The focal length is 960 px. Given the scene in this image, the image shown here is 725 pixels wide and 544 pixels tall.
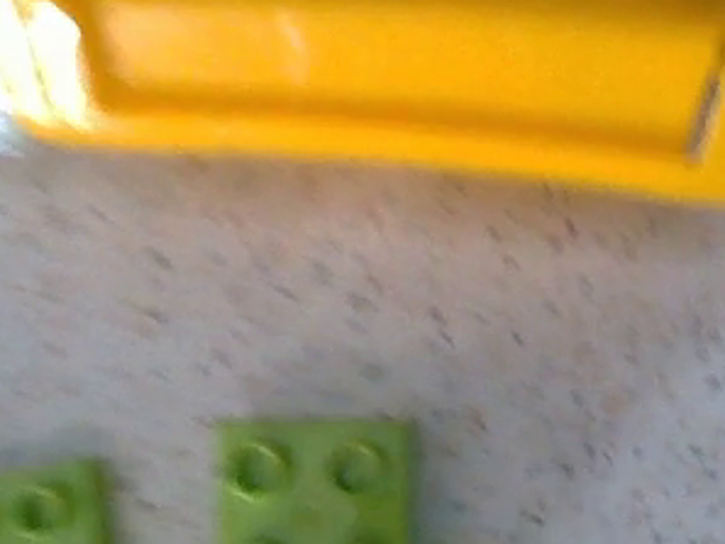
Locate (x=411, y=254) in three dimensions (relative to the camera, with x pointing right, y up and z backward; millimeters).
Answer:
(9, 3, -175)

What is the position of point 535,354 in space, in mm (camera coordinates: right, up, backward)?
(31, -15, -169)

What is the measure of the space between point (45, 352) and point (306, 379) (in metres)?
0.05

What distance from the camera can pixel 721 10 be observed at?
0.435 ft

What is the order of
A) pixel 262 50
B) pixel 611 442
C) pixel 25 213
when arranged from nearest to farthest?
pixel 262 50, pixel 611 442, pixel 25 213

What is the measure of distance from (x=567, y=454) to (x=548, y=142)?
0.190ft

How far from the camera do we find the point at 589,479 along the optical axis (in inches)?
6.50

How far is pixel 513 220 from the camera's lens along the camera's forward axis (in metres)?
0.17

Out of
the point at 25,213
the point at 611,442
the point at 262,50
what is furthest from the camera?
the point at 25,213

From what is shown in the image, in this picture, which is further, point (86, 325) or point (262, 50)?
point (86, 325)

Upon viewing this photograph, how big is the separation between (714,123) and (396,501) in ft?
0.24

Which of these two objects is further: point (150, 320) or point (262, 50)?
point (150, 320)

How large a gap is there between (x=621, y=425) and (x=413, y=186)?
0.186 feet

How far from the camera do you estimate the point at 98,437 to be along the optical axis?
17.9cm

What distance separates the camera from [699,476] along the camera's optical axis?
0.16 meters

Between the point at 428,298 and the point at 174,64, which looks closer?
the point at 174,64

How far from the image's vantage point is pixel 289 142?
5.81 inches

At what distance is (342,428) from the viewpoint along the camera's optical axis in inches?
6.05

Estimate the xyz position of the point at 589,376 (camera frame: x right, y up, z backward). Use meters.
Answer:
(0.040, -0.019, -0.167)

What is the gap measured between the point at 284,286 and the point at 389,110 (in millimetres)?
48

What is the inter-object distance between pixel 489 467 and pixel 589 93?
0.226 ft

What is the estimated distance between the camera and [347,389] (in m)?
0.17

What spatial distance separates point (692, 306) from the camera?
0.545ft
